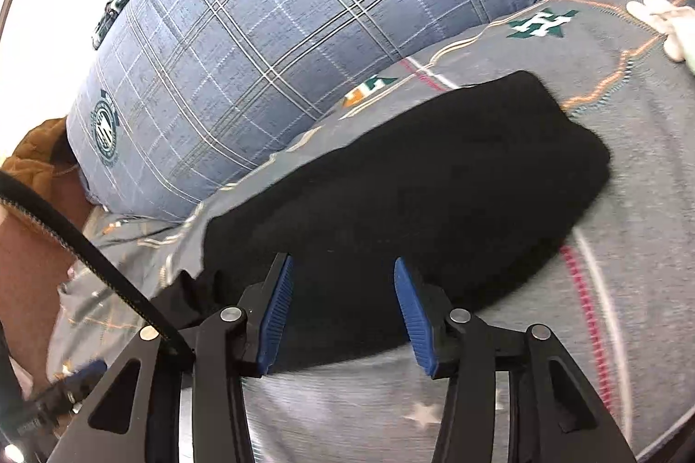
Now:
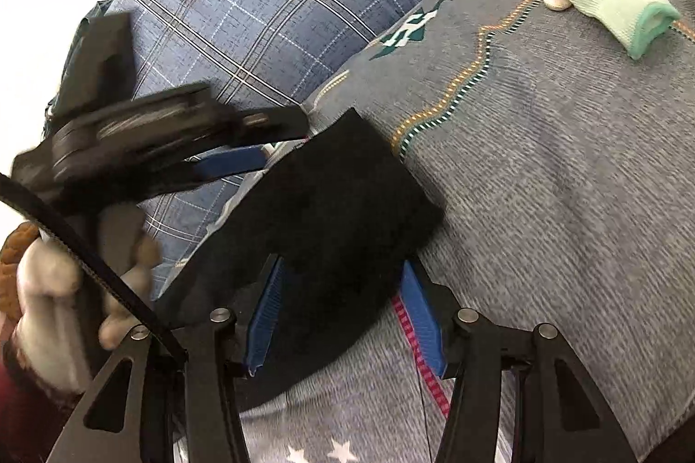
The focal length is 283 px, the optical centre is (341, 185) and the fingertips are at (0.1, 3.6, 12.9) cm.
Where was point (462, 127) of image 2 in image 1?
[612, 120]
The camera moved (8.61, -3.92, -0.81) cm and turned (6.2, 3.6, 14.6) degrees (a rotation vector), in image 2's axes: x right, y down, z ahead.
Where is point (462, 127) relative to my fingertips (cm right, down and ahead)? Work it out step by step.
Same point in image 1: (612, 120)
Lens distortion: too large to triangulate
Estimated depth ≈ 13.6 cm
Right of the camera ≈ 6.3 cm
Down from the camera ≈ -3.0 cm
From the fingertips = (right, down, depth) − fingertips = (6.3, -3.0, 13.6) − (0.1, 3.6, 12.9) = (6.2, -6.6, 0.7) cm
Between the fingers? no
